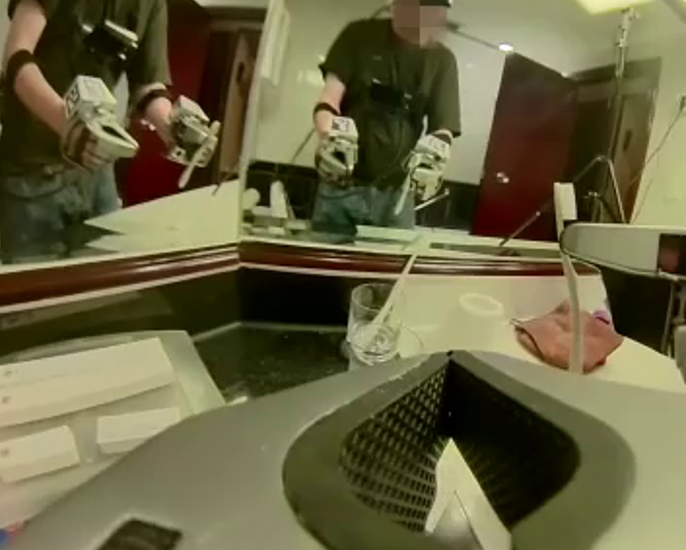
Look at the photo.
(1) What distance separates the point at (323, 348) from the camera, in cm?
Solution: It's 44.6 cm away.
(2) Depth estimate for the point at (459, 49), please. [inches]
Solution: Looks like 62.1 in.
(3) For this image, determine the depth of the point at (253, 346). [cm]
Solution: About 43.7 cm.
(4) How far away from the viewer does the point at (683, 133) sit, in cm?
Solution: 68.1 cm from the camera.
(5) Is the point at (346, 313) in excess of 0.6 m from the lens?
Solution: no
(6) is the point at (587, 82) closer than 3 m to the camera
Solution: yes
